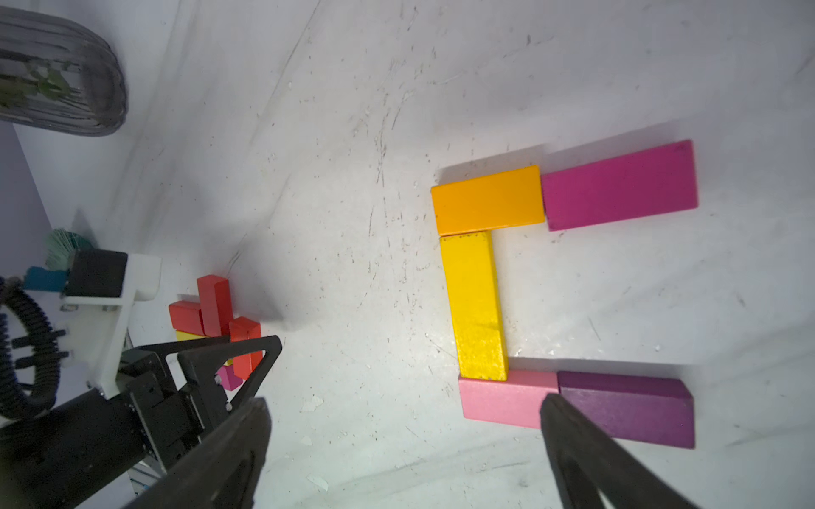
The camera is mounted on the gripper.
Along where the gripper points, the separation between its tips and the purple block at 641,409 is 3.9 cm.
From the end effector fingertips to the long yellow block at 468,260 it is 9.9 cm.
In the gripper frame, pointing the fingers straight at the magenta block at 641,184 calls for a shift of 11.0 cm to the right and 5.3 cm up.
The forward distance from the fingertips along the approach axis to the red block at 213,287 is 17.9 cm.
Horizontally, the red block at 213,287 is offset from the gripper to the left.
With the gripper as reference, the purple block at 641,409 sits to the right.
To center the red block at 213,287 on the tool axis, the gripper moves 19.4 cm to the left and 7.4 cm down.
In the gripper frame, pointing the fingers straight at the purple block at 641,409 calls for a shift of 12.7 cm to the right and 5.2 cm down.
